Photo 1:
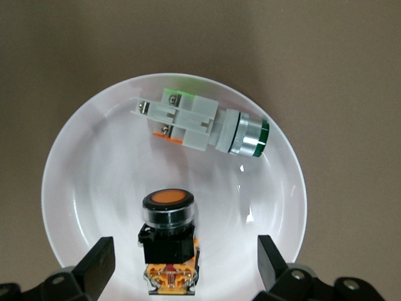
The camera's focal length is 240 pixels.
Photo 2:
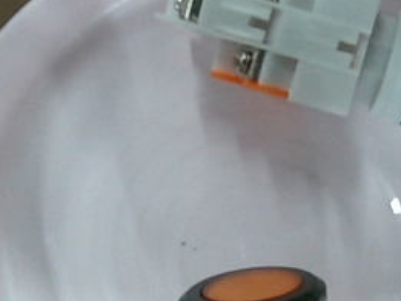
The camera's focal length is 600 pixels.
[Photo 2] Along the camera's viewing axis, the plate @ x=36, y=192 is 7.3 inches out.
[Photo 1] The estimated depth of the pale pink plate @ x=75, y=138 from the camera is 6.8 inches.
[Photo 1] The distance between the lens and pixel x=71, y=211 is 7.2 inches.
